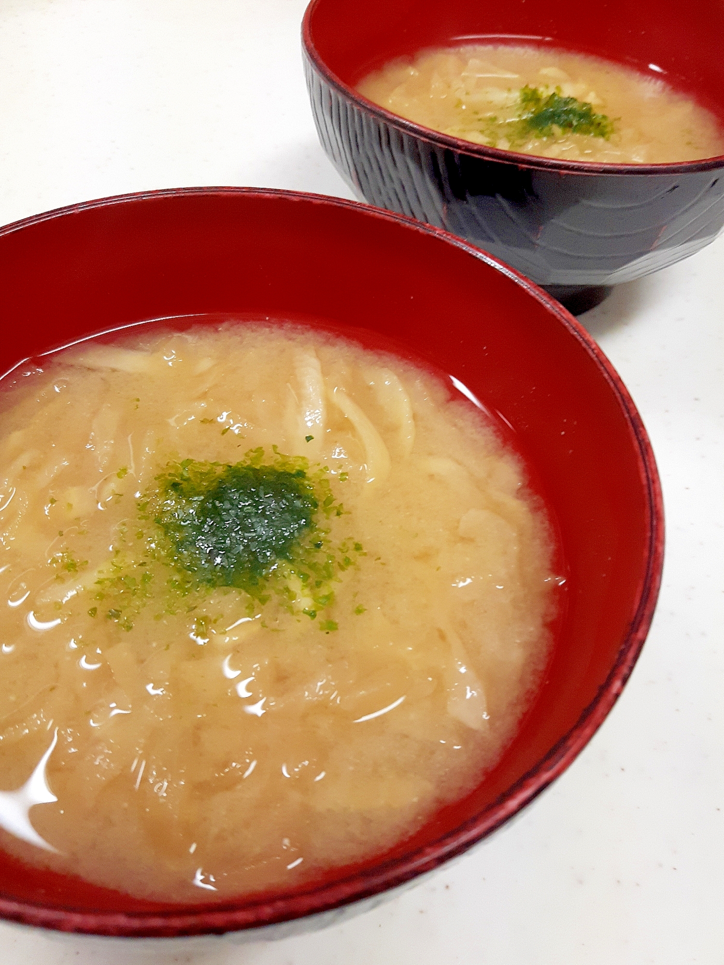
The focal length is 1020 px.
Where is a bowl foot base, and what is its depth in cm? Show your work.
Position in the image: (579, 295)
Opposite edges: (548, 293), (608, 295)
Size in the image = √((608 - 548)² + (295 - 293)²) = 60 px
Actual size ≈ 1.3 cm
Distance from the camera = focal length · actual size / size in the image = 1020 · 1.3 / 60 = 22.1 cm
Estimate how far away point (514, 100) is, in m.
0.260
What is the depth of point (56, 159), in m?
0.270
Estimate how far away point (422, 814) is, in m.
0.154
